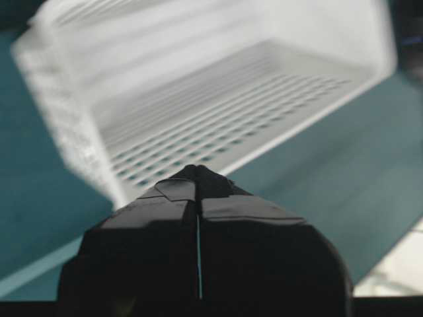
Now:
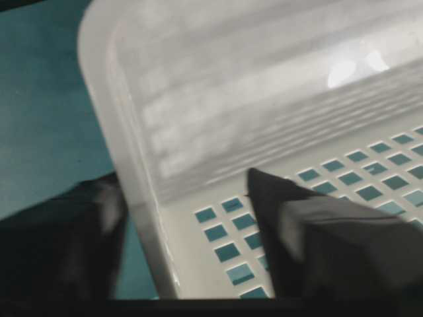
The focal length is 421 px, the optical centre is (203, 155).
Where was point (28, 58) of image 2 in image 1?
out of view
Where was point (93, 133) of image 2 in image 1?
[24, 117]
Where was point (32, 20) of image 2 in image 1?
out of view
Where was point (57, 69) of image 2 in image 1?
out of view
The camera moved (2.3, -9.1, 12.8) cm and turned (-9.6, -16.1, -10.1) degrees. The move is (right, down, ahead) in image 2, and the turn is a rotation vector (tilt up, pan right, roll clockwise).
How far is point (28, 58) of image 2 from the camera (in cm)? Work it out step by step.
In image 1: out of view, so can't triangulate
Estimated depth ≈ 19.2 cm
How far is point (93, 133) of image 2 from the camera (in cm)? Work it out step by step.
In image 1: (24, 117)
Lens distortion: small
Corrected for the turn = (24, 117) rotated by (9.6, 16.1, 10.1) degrees = (163, 30)
Shift in y = 30 - 133 = -103 px
Pixels from centre = 30 - 155 = -125 px
Depth = (focal length * move down - pixels from centre * move ahead) / shift = (421 * (-9.1) - (-125) * 12.8) / (-103) = (-3831.1 - (-1600)) / (-103) = -2231.1 / (-103) = 21.7 cm
